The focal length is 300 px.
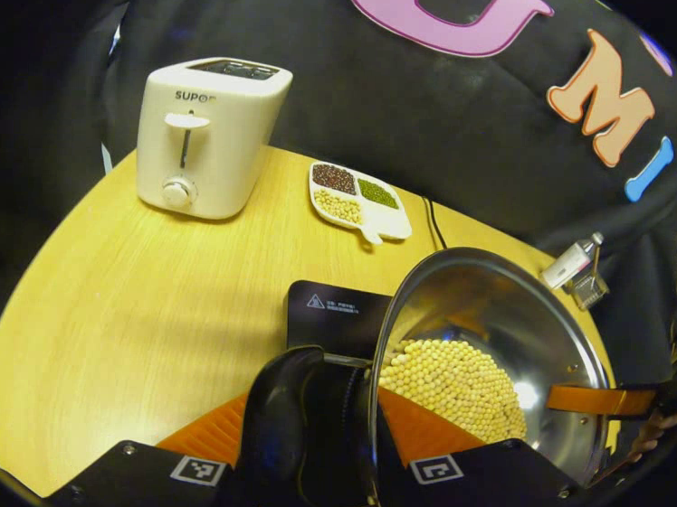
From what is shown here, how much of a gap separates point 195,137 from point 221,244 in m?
0.12

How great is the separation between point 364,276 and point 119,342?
9.76 inches

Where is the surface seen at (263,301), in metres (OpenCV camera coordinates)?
(-0.064, 0.047, 0.238)

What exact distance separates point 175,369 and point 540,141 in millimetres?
673

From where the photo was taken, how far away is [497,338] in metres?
0.22

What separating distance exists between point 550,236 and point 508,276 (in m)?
0.66

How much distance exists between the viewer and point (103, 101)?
0.30m

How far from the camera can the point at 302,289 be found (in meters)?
0.21

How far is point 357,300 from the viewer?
0.23 metres

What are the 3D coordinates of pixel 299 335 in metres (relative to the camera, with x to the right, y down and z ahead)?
(-0.026, 0.062, 0.184)

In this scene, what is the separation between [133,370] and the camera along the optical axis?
0.14 m

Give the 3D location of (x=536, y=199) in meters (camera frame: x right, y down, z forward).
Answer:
(0.462, -0.145, 0.547)

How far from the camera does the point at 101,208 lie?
0.21m

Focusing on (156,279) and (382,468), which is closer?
(382,468)

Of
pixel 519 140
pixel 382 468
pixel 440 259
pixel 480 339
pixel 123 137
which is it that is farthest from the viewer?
pixel 519 140

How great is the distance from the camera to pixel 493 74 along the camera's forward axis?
0.33 m

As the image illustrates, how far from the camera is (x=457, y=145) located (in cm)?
45.8

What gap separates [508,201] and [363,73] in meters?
0.43

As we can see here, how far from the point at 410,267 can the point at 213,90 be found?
313mm

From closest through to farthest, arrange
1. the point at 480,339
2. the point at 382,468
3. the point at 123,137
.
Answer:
the point at 382,468 → the point at 480,339 → the point at 123,137

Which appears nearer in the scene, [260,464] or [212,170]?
[260,464]

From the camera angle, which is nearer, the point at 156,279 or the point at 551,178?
the point at 156,279

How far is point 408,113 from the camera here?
0.41 metres
